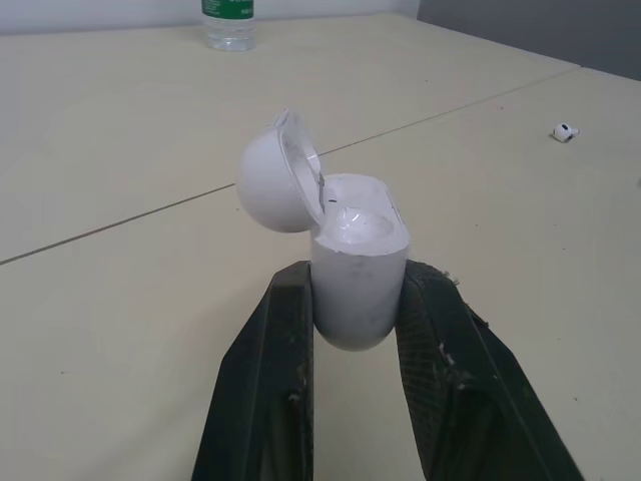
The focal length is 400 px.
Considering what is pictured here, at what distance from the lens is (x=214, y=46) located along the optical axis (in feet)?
1.50

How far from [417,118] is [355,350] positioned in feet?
1.05

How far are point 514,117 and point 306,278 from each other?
0.40m

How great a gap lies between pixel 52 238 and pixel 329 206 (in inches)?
6.73

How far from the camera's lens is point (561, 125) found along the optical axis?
1.200 ft

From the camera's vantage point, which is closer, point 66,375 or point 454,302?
point 454,302

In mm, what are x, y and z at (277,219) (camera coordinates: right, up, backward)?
(-9, 4, -79)

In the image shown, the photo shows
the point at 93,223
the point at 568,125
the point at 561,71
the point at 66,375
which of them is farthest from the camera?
the point at 561,71

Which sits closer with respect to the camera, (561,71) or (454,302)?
(454,302)

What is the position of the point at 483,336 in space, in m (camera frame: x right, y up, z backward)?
(0.028, -0.016, -0.067)

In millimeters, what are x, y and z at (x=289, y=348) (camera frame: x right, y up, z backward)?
(-5, -18, -65)

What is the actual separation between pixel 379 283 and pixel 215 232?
5.66 inches

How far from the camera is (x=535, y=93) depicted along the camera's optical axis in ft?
1.55

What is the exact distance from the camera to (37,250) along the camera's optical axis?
0.600 ft

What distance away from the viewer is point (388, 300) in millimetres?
81

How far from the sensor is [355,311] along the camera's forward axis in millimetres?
80

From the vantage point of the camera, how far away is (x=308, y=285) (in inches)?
3.17

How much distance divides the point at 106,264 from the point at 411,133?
25.5 centimetres

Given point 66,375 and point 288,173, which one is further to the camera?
point 66,375

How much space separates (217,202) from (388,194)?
15.4cm

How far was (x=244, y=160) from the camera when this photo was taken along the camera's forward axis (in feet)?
0.25

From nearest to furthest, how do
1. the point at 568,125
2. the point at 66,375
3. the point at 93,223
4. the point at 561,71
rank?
the point at 66,375 < the point at 93,223 < the point at 568,125 < the point at 561,71

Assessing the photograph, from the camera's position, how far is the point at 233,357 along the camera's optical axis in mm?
66
